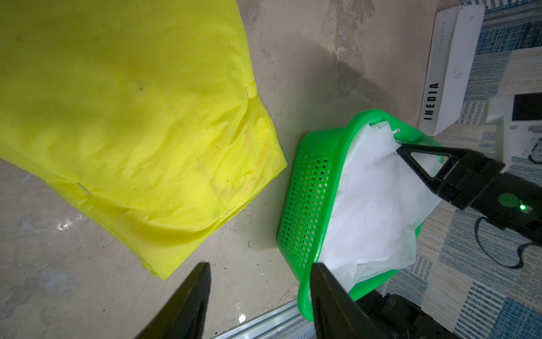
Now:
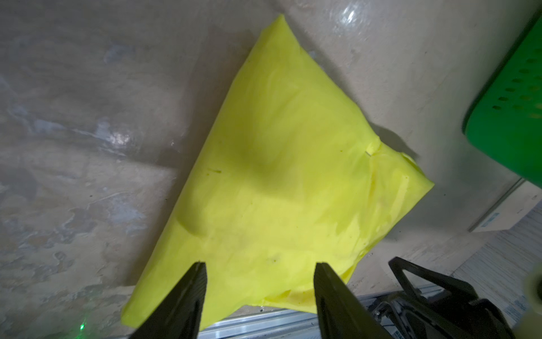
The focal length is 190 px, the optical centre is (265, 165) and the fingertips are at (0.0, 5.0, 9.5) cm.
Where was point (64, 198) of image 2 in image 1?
[2, 281]
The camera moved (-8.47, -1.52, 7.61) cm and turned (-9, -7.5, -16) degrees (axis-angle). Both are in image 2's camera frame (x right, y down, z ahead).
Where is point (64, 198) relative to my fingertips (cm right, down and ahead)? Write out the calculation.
Same point in image 1: (2, 281)
Lens distortion: small, but non-square pixels can throw off triangulation
Depth: about 10.5 cm
Right of the camera = (x - centre x) * depth / focal length = (64 - 265) * 10.5 / 190 = -11.1 cm
Down from the camera = (y - centre y) * depth / focal length = (198 - 165) * 10.5 / 190 = 1.8 cm
From the fingertips = (right, down, depth) - fingertips = (-11.1, 1.8, 10.5) - (0.0, 5.0, 9.5) = (-11.1, -3.2, 1.0) cm
Between the fingers? no
